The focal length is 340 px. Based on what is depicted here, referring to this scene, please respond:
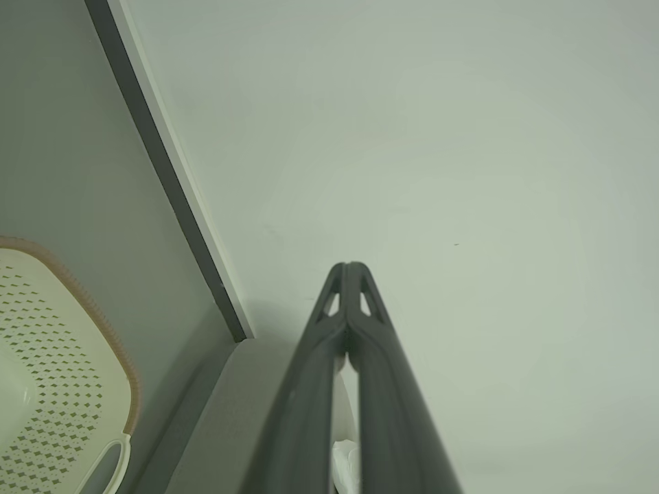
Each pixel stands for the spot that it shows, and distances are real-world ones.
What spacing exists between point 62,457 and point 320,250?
21.04 inches

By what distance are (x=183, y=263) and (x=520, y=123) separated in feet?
2.47

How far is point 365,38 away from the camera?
53.4cm

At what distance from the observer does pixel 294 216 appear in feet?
2.33

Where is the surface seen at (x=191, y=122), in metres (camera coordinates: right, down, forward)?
(-0.256, -0.231, 0.638)

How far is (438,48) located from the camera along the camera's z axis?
0.53m

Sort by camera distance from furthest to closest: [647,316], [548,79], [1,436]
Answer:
[647,316], [548,79], [1,436]

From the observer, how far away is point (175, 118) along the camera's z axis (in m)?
0.64

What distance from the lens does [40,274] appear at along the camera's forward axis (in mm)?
344

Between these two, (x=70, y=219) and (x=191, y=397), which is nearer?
(x=70, y=219)

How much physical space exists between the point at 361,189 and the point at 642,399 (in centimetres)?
89.2

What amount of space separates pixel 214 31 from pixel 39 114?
29.2 centimetres

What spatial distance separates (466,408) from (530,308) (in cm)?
34.0

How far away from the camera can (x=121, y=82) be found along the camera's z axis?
0.62 meters

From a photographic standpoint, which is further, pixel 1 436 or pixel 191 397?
pixel 191 397

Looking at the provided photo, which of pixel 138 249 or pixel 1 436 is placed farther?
pixel 138 249

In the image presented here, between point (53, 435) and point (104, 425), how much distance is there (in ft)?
0.22

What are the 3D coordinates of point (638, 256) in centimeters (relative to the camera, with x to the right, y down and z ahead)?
(61.6, 1.9, 61.3)

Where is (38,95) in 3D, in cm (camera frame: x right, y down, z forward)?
(-42.4, -22.2, 49.3)

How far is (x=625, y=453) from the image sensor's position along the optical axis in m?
0.83

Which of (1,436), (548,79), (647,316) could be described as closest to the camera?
(1,436)

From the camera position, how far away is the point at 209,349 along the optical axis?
0.86 meters

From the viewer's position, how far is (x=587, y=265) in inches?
25.55
